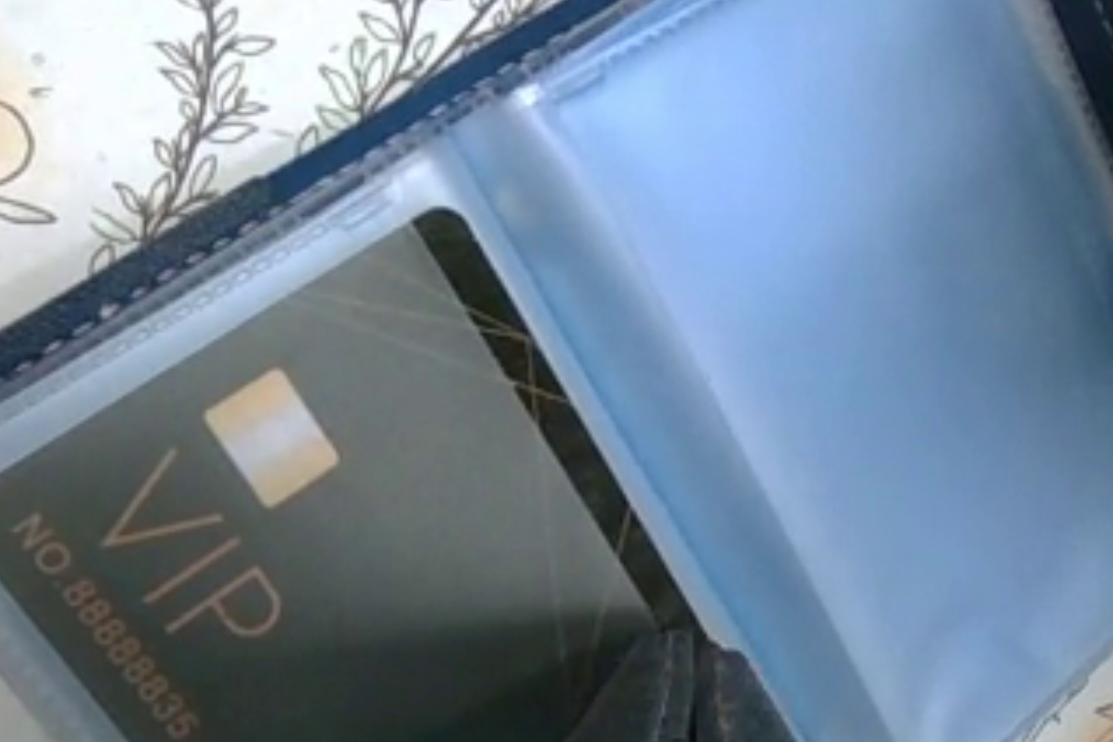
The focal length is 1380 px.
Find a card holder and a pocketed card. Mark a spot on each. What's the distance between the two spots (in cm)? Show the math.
Card holder: at (708, 309), depth ≈ 14.6 cm
Pocketed card: at (341, 565), depth ≈ 13.6 cm
Gap across the image ≈ 4.5 cm
Depth gap = 14.6 - 13.6 = 1.0 cm
Distance = sqrt(gap across the image^2 + depth gap^2) = sqrt(4.5^2 + 1.0^2) = 4.6 cm
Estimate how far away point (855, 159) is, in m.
0.152
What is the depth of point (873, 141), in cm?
15.3
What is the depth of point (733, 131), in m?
0.146
